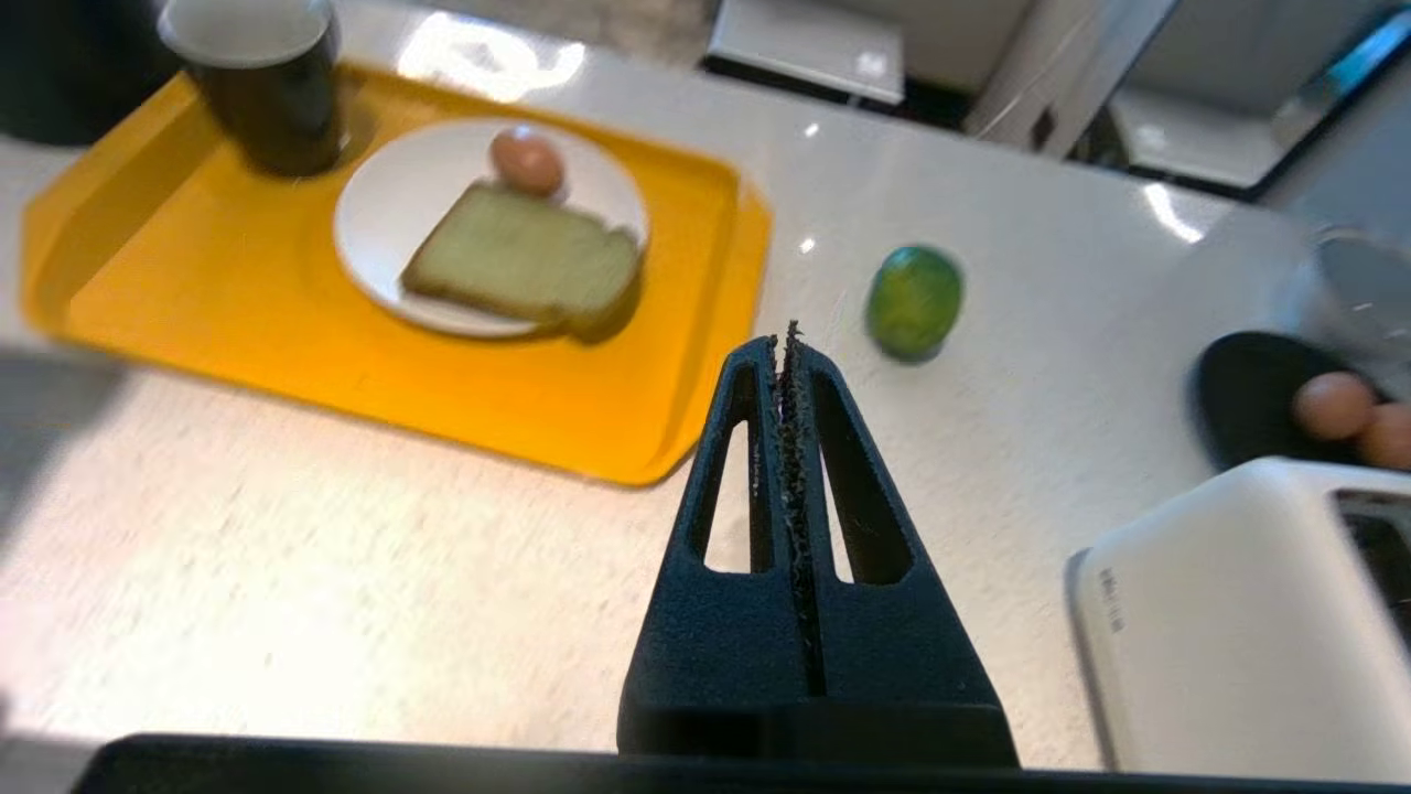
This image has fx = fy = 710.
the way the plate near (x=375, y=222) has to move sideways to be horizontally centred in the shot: right.
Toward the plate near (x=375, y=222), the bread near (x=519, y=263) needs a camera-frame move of 101 millimetres to the left, 31 millimetres up and 18 millimetres forward.
